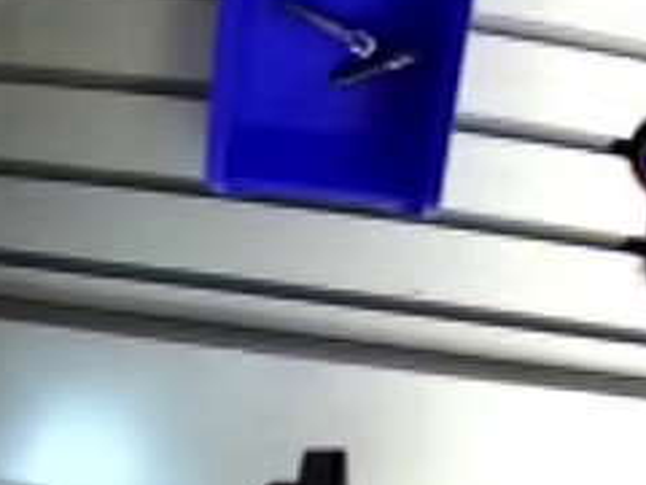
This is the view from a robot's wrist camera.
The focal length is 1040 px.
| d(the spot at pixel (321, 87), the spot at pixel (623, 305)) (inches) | 7.5 |
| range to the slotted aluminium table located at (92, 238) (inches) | 21.0 |
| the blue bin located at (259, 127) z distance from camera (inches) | 19.6 |
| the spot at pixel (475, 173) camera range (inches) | 19.9 |
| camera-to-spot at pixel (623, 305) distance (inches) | 20.6 |
